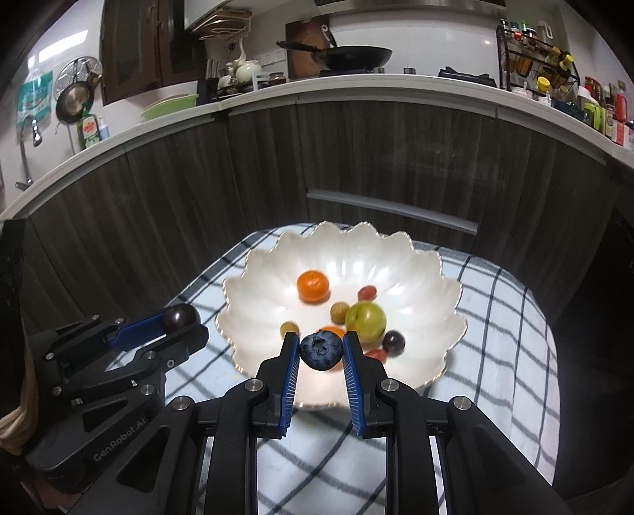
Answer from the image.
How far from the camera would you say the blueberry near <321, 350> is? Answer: 11.2 cm
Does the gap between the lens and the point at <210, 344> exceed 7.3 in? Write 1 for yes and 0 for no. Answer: 1
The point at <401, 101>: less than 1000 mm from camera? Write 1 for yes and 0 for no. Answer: 1
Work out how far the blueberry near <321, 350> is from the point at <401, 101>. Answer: 64.8 cm
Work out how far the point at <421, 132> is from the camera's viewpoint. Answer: 52.2 cm
